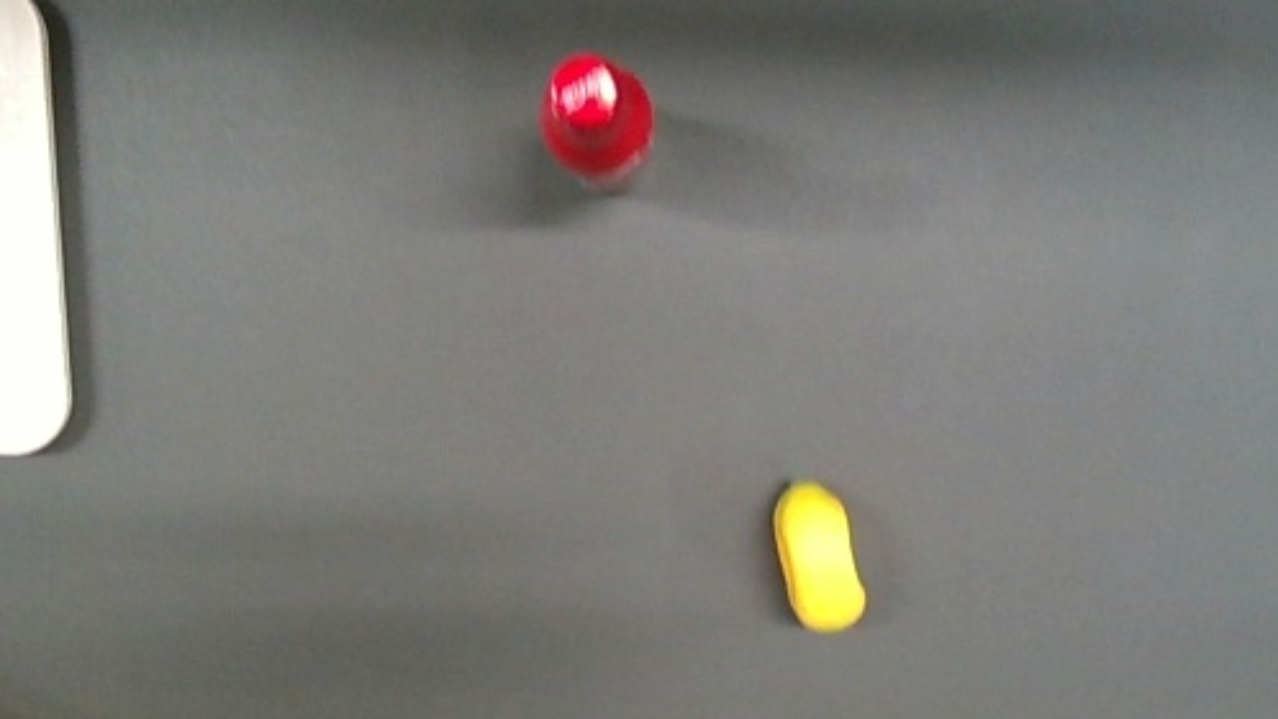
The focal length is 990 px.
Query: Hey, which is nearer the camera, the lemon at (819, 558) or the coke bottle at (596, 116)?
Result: the coke bottle
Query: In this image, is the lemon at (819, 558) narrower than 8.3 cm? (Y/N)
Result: Y
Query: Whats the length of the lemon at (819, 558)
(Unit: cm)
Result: 9 cm
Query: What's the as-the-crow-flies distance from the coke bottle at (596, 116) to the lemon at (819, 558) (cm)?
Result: 27 cm
